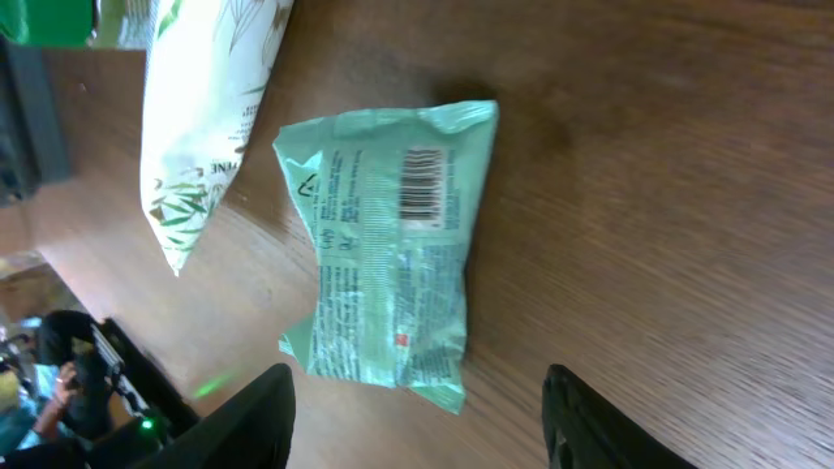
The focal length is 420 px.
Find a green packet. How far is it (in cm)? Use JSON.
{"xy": [383, 167], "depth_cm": 13.7}
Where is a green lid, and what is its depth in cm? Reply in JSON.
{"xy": [47, 24], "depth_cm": 16.6}
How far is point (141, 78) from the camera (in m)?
0.305
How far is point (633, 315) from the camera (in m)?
0.137
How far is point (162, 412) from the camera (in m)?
0.495
